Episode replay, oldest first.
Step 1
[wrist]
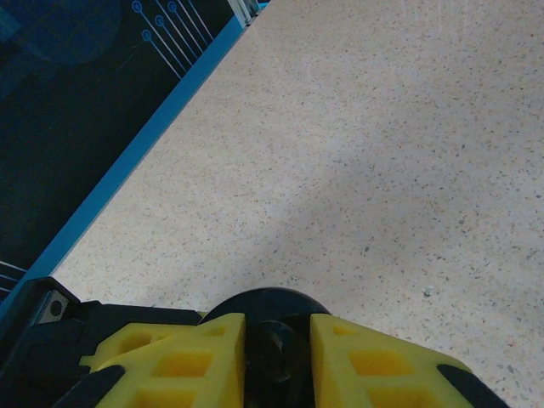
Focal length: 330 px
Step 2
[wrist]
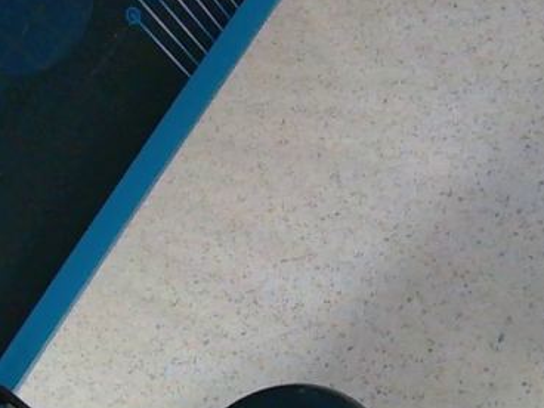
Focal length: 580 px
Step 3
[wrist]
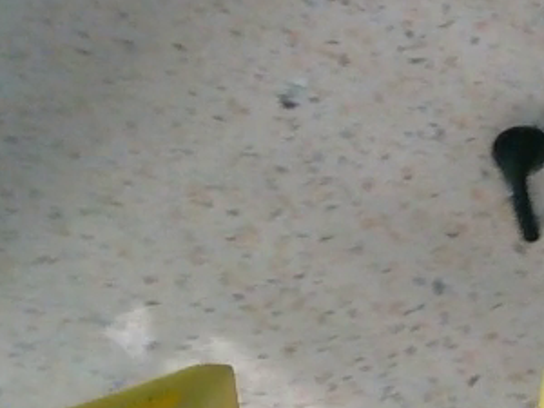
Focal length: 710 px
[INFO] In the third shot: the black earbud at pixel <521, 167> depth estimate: 19.0 centimeters
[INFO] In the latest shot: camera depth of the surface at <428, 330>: 21.2 centimeters
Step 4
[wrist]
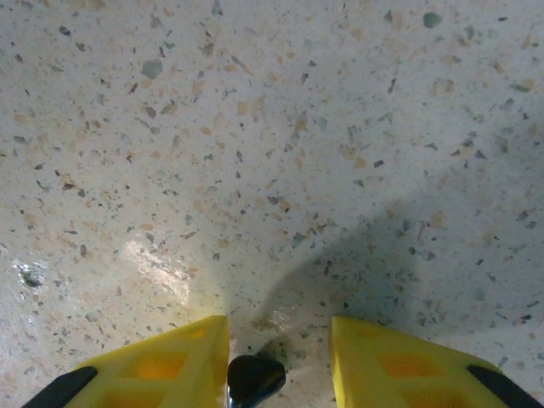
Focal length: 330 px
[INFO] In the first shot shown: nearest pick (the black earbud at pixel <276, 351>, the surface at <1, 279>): The black earbud at pixel <276, 351>
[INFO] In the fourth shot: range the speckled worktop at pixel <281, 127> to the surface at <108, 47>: 4.5 centimeters
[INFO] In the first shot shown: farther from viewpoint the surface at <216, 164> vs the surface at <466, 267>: The surface at <216, 164>
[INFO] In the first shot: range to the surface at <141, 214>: 47.5 centimeters
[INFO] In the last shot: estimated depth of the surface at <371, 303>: 8.9 centimeters
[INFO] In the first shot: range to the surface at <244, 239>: 37.9 centimeters
